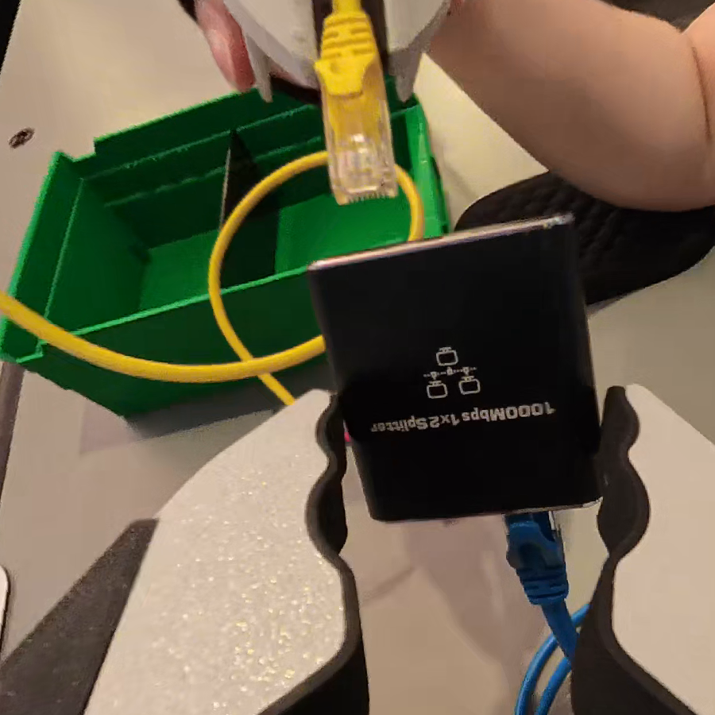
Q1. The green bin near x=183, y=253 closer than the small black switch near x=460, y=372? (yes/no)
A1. No

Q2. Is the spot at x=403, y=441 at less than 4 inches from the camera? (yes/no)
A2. No

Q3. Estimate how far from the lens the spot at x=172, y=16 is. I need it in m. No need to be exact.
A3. 1.00 meters

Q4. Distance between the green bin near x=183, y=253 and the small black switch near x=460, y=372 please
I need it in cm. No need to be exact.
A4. 54 centimeters

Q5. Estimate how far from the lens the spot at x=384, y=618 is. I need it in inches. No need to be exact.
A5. 14 inches

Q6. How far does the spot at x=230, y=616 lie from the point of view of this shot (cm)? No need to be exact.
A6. 8 centimeters

